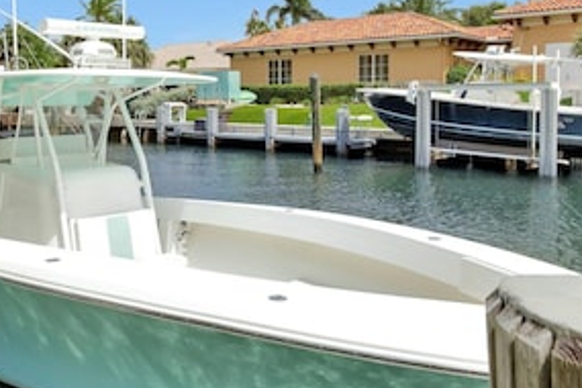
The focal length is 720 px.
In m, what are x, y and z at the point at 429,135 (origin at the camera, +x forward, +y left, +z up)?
(23.54, -4.36, 1.93)

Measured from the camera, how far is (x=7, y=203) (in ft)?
21.3

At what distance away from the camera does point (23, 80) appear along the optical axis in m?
5.67

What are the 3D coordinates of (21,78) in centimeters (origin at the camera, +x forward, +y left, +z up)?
(560, 222, 94)

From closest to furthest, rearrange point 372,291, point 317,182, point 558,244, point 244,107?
point 372,291 < point 558,244 < point 317,182 < point 244,107

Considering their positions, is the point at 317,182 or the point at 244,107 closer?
the point at 317,182

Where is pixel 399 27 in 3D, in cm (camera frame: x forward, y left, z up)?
(3580, -530, 833)

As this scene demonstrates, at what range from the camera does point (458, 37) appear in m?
34.6

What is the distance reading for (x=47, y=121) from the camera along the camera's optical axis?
6750 millimetres

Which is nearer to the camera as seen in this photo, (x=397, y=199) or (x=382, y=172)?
(x=397, y=199)

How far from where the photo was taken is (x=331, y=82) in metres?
38.0

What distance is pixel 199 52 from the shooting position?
62625 mm

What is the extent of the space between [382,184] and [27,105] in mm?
14459

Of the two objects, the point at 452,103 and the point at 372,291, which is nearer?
the point at 372,291

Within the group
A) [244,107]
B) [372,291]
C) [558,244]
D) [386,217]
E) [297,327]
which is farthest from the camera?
[244,107]

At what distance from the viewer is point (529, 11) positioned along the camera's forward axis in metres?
29.1

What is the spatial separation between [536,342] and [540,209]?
16019 mm

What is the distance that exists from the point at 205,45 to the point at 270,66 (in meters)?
24.5

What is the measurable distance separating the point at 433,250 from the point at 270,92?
33736mm

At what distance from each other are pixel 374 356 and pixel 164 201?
3.61 metres

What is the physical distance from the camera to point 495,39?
115 feet

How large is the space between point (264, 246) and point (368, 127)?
22.4m

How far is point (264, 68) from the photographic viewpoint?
40.4 m
